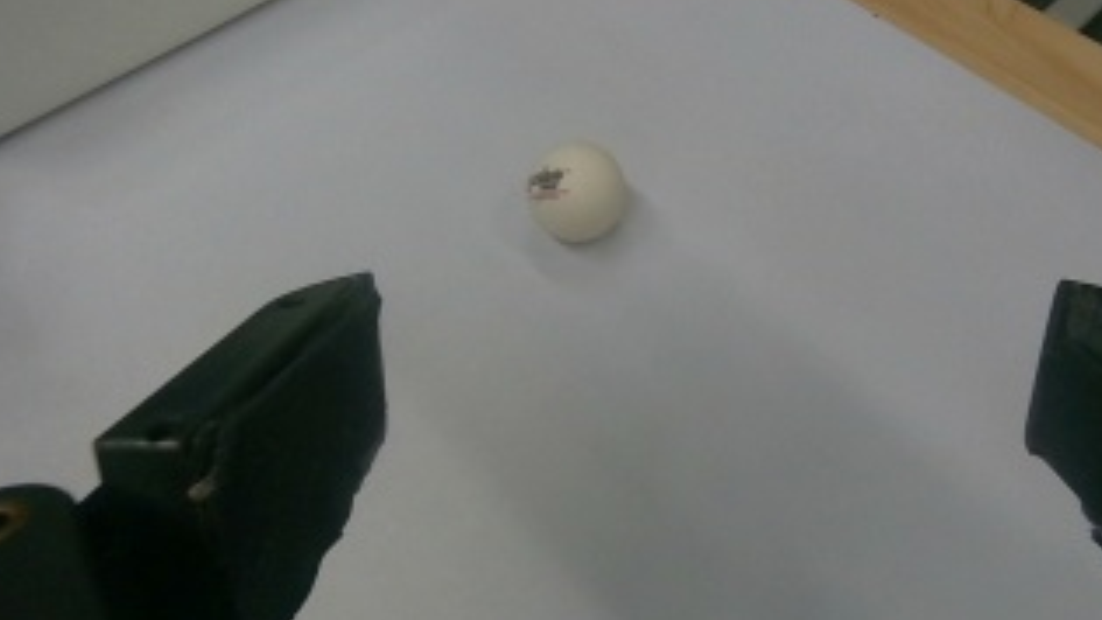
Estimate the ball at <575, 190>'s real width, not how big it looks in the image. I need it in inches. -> 1.5
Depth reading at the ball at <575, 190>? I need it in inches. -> 11.3
